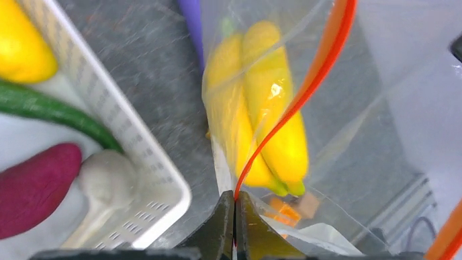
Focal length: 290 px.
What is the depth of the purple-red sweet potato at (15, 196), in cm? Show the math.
Actual span ≈ 5.0 cm
Endpoints: (3, 170), (30, 229)
Span in the image = √((30 − 3)² + (229 − 170)²) = 65 px
Depth = focal length × actual span / span in the image = 290 × 5.0 / 65 = 22.3 cm
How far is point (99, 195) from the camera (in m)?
0.267
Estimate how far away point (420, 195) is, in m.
0.602
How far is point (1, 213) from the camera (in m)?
0.209
